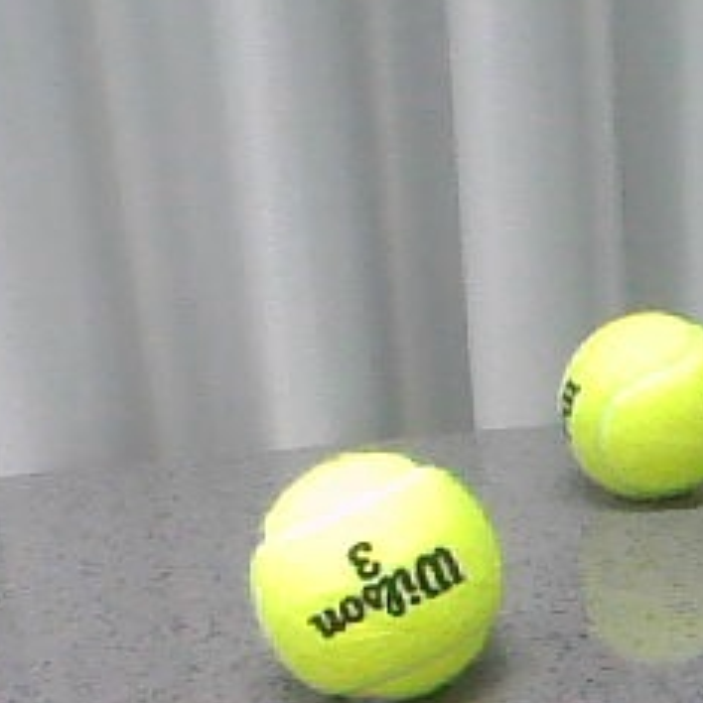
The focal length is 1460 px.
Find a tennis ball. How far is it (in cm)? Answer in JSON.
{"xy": [376, 579], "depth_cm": 36.9}
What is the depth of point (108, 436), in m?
0.69
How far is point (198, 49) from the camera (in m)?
0.64
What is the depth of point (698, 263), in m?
0.66
